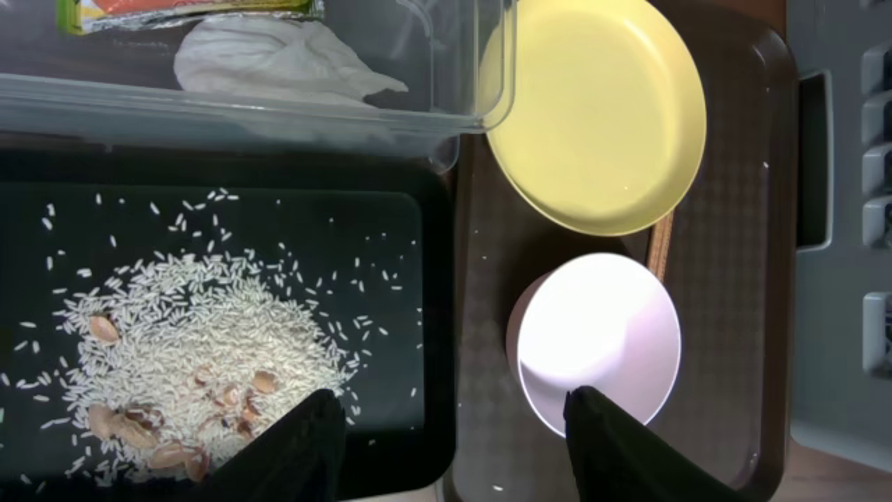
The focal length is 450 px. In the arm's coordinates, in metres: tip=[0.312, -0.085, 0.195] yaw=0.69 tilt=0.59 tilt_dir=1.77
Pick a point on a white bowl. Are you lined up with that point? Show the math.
White bowl: at (593, 322)
Going straight down, the gripper lands at: (350, 321)
Error right in the picture ≈ 0.175 m
Error up in the picture ≈ -0.003 m
Picture right, in the arm's axes = (cos(yaw), sin(yaw)) = (cos(0.69), sin(0.69)) = (0.771, 0.637)
Picture up, in the arm's axes = (-sin(yaw), cos(yaw)) = (-0.637, 0.771)
Move = error right × picture right + error up × picture up = 0.175 × (0.771, 0.637) + (-0.003) × (-0.637, 0.771) = (0.137, 0.109) m
Goal = tip + move = (0.312, -0.085) + (0.137, 0.109) = (0.449, 0.024) m
Length of the move = √(0.137² + 0.109²) = 0.175 m
Lined up (within 0.02 m)? 0.175 ≥ 0.02, so no
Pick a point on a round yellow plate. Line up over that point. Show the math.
Round yellow plate: at (600, 138)
Going straight down, the gripper lands at: (350, 321)
Error right in the picture ≈ 0.182 m
Error up in the picture ≈ 0.135 m
Picture right, in the arm's axes = (cos(yaw), sin(yaw)) = (cos(0.69), sin(0.69)) = (0.771, 0.637)
Picture up, in the arm's axes = (-sin(yaw), cos(yaw)) = (-0.637, 0.771)
Move = error right × picture right + error up × picture up = 0.182 × (0.771, 0.637) + 0.135 × (-0.637, 0.771) = (0.054, 0.220) m
Goal = tip + move = (0.312, -0.085) + (0.054, 0.220) = (0.366, 0.135) m
Length of the move = √(0.054² + 0.220²) = 0.227 m
Lined up to begin with (within 0.02 m)? 0.227 ≥ 0.02, so no
